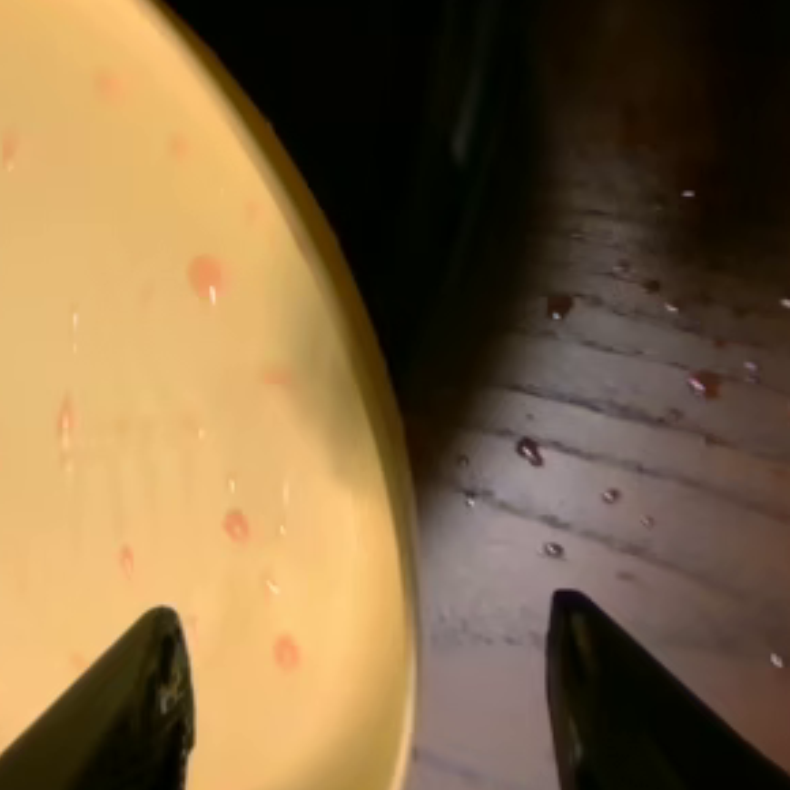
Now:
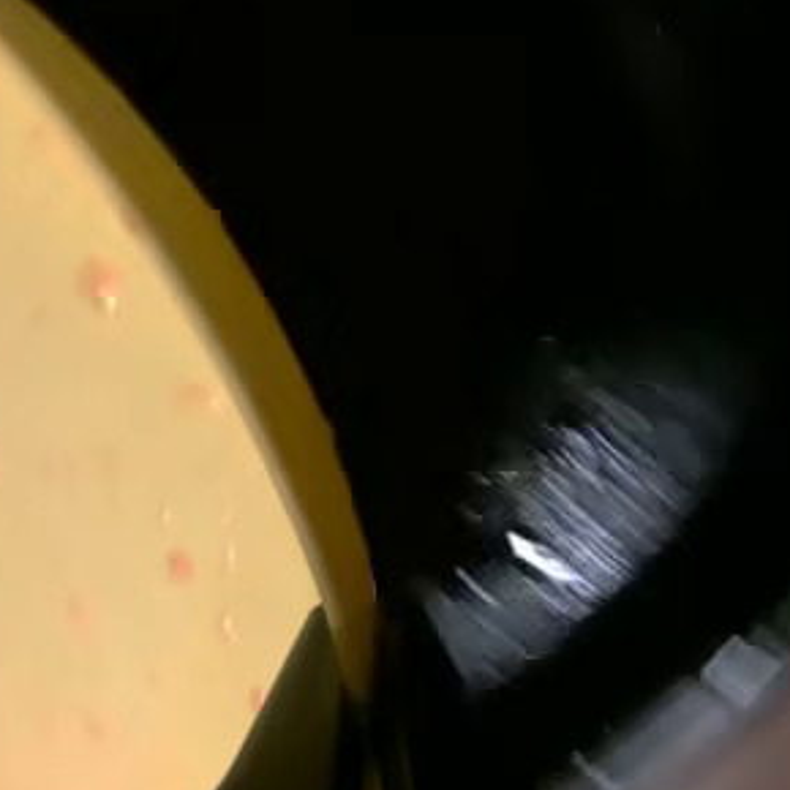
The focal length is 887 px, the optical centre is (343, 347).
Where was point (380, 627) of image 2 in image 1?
on the gripper
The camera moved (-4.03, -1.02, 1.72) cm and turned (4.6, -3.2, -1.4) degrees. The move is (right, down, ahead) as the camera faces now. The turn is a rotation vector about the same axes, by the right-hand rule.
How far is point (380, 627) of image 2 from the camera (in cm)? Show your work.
Match in image 1: it moves with the camera, so can't triangulate
Depth by eye ≈ 8.5 cm
